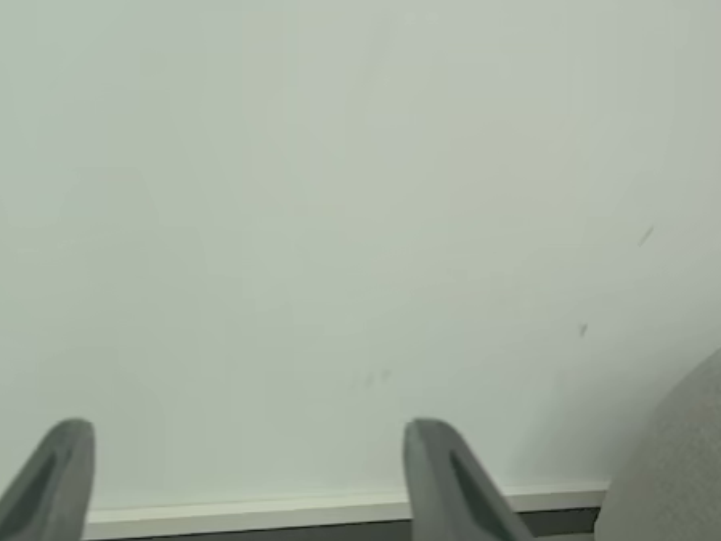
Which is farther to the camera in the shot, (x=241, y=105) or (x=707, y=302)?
(x=707, y=302)

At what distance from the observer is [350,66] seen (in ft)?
1.885

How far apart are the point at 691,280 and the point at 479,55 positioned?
0.304 metres

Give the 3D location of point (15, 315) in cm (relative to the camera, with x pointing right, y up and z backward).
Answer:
(-25.8, -3.1, -56.4)

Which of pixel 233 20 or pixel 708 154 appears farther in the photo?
pixel 708 154

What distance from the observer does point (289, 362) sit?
0.656 m

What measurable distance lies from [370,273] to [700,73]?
11.40 inches

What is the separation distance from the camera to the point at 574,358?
74.7 cm

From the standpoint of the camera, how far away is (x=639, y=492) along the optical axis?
621mm

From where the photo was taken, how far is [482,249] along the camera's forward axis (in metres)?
0.669

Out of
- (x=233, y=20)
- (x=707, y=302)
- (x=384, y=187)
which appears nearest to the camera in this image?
(x=233, y=20)

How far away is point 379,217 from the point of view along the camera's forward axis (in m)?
0.628

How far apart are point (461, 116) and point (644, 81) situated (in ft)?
0.477

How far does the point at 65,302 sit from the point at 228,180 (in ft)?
0.503

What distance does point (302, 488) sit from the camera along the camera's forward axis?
716 millimetres

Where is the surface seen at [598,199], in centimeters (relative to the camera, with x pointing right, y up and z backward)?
(19.0, 5.3, -68.2)

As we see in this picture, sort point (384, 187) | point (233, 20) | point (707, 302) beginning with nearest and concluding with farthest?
point (233, 20) → point (384, 187) → point (707, 302)

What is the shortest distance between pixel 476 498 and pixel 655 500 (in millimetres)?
560

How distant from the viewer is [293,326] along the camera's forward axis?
64.2 cm

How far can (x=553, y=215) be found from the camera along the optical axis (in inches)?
26.60

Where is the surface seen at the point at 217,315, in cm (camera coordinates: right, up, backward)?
(-11.2, -3.5, -61.7)

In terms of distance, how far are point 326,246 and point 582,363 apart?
284 millimetres

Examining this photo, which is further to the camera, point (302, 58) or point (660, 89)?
point (660, 89)
